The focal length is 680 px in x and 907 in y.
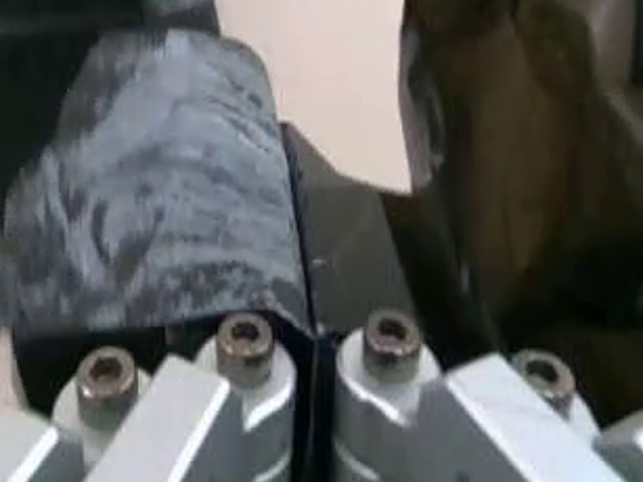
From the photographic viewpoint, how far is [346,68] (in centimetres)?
70.4

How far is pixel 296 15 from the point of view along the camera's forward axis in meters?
0.645

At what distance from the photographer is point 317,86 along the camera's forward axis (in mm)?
688

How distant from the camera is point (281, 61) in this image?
2.128 feet

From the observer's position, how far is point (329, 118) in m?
0.713
